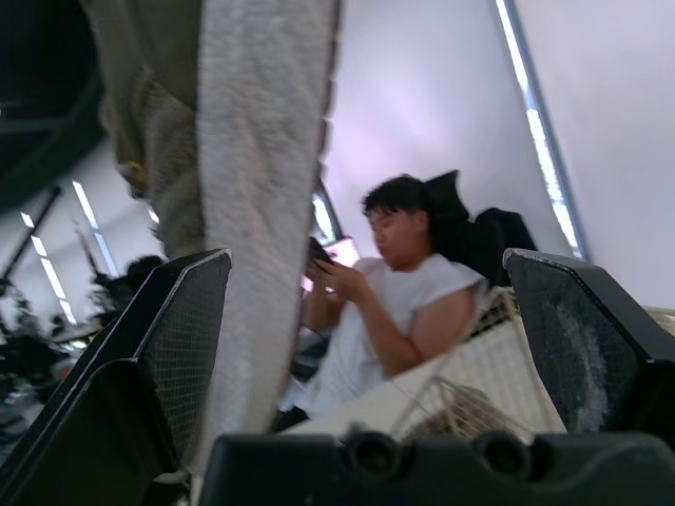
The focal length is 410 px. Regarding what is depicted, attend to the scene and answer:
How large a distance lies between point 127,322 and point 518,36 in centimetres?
109.0

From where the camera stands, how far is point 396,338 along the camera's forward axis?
39.28 inches

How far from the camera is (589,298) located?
0.229 feet

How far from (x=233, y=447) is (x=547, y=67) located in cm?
106.3

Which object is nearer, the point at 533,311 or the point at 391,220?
the point at 533,311

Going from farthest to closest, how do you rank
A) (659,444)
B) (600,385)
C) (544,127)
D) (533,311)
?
(544,127) → (533,311) → (600,385) → (659,444)

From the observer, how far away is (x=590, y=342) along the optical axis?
0.07 meters

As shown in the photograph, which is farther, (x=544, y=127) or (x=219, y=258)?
(x=544, y=127)

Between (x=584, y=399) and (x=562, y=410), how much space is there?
0.01 m

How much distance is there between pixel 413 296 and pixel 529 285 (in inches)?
37.18

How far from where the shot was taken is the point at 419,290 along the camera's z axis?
1021mm

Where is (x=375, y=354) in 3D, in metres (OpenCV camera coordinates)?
(0.095, 0.256, 1.032)

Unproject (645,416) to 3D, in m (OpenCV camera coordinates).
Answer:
(0.046, 0.025, 0.061)

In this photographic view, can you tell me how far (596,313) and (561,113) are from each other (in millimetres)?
1008

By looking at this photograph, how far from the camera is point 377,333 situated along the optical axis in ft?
3.33

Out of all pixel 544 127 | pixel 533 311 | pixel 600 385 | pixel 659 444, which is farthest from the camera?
pixel 544 127

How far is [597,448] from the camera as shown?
0.04 m

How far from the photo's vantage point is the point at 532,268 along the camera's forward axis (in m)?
0.09

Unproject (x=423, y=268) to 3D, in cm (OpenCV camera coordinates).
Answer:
(21.9, 4.0, 105.7)

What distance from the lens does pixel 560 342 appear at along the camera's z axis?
0.08m

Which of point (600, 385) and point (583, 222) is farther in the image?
point (583, 222)

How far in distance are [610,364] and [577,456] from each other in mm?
28

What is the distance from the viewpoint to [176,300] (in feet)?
0.24
